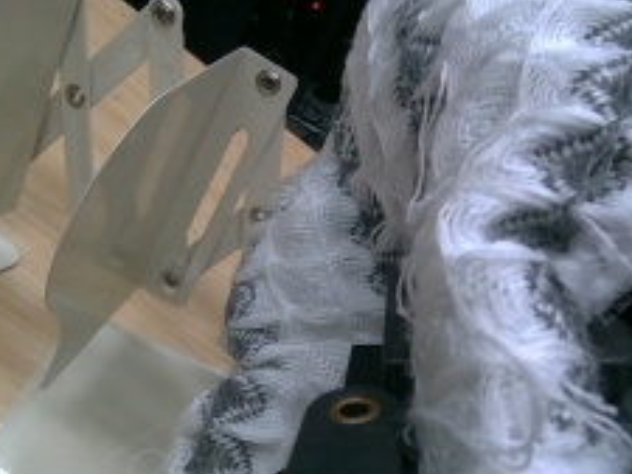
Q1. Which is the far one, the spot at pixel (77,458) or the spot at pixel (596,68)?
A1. the spot at pixel (77,458)

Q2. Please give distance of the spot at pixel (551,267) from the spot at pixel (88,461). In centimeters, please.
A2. 23.9 centimeters

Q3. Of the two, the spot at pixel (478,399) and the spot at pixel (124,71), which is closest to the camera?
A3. the spot at pixel (478,399)

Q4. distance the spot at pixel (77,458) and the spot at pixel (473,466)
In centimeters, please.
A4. 23.6 centimeters

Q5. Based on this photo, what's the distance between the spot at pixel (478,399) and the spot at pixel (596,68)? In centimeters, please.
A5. 4.7 centimeters

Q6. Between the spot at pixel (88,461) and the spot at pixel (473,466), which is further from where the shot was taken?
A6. the spot at pixel (88,461)

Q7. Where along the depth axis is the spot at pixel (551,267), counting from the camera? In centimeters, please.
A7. 7.2 centimeters

